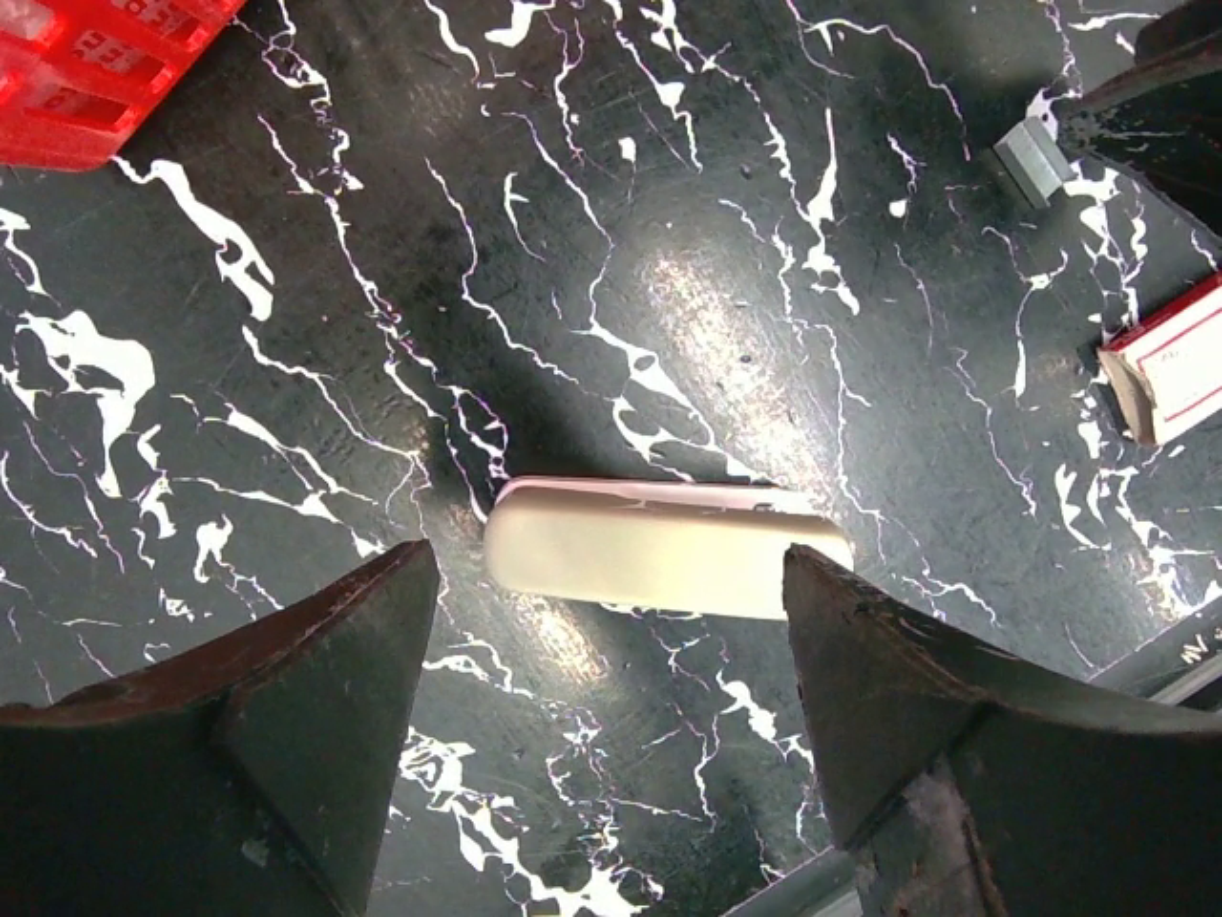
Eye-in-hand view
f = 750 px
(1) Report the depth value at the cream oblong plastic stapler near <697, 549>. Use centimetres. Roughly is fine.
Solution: About 21 centimetres
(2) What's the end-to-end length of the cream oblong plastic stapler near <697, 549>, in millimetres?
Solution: About 102 millimetres
